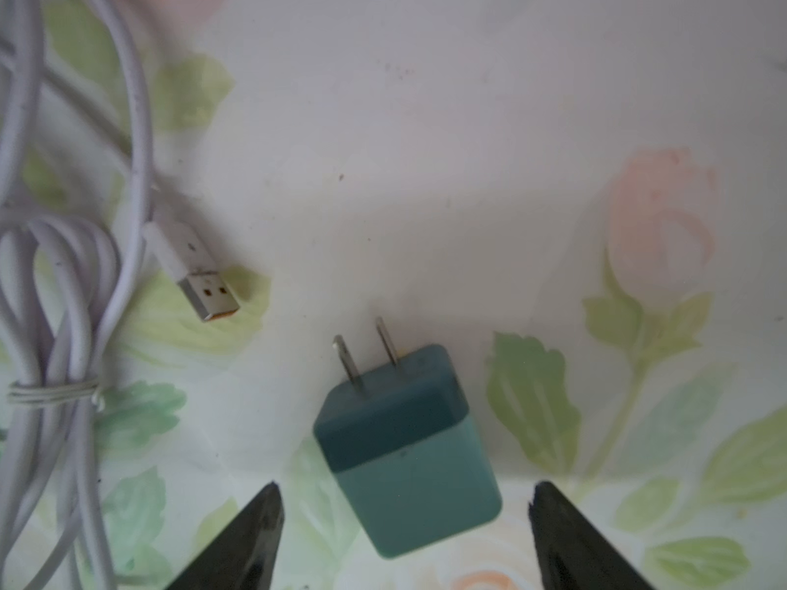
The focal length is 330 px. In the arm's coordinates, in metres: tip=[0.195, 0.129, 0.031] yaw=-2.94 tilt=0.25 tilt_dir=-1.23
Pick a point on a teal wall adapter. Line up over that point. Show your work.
Teal wall adapter: at (405, 450)
Going straight down, the gripper lands at: (410, 496)
Error right in the image: about -0.001 m
Error up in the image: about 0.015 m
Image right, in the arm's axes = (cos(yaw), sin(yaw)) = (cos(-2.94), sin(-2.94)) = (-0.980, -0.200)
Image up, in the arm's axes = (-sin(yaw), cos(yaw)) = (0.200, -0.980)
Move = error right * image right + error up * image up = -0.001 * (-0.980, -0.200) + 0.015 * (0.200, -0.980) = (0.004, -0.014) m
Goal = tip + move = (0.195, 0.129) + (0.004, -0.014) = (0.199, 0.115) m
Length of the move = sqrt(0.004^2 + (-0.014)^2) = 0.015 m
Lined up before moving (within 0.02 m)? 0.015 < 0.02, so yes
